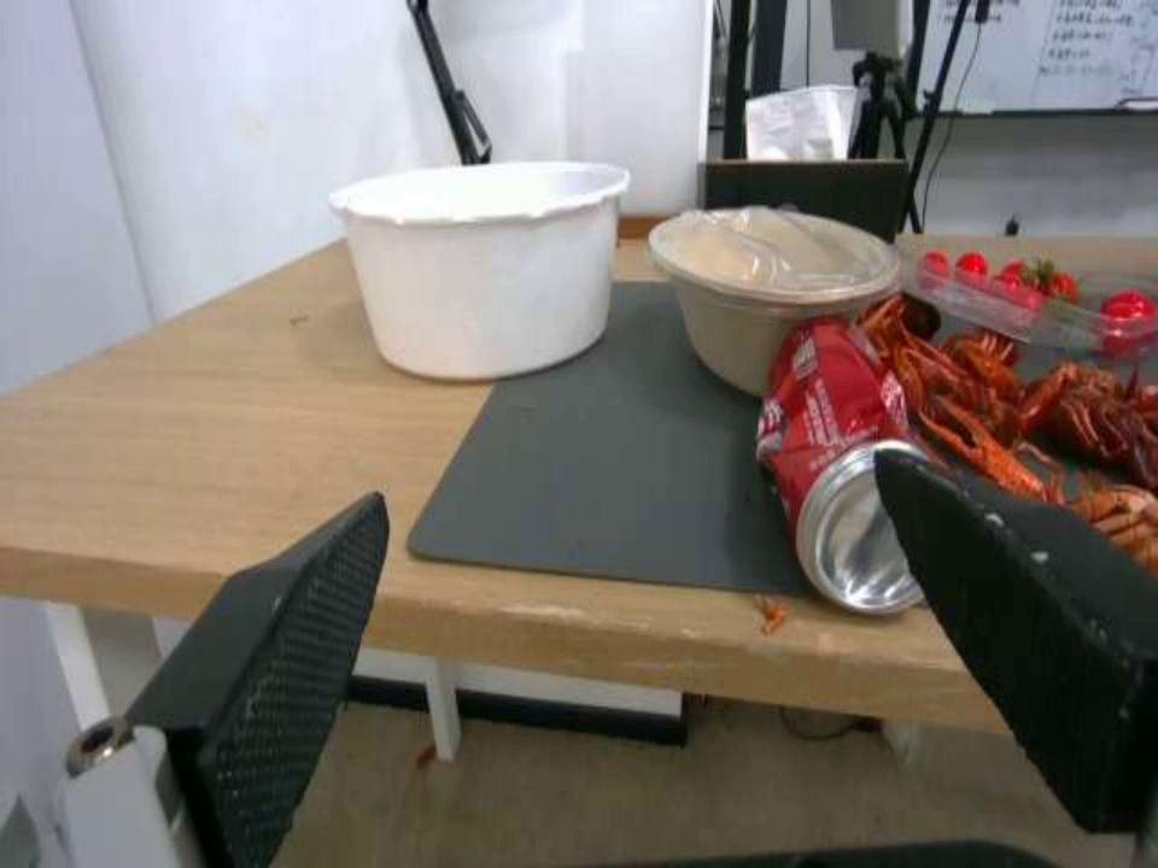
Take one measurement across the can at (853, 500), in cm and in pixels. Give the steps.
Actual size ≈ 13.0 cm
Edge pixels: (799, 325), (889, 613)
Apparent size = √((889 - 799)² + (613 - 325)²) = 302 px
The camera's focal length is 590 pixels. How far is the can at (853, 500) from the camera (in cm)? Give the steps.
Distance from the camera = focal length × actual size / apparent size = 590 × 13.0 / 302 = 25.4 cm
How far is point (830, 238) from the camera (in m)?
0.412
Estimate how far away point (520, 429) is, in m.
0.356
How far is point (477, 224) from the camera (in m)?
0.358
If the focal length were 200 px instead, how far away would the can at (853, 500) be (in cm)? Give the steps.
Distance from the camera = focal length × actual size / apparent size = 200 × 13.0 / 302 = 8.6 cm
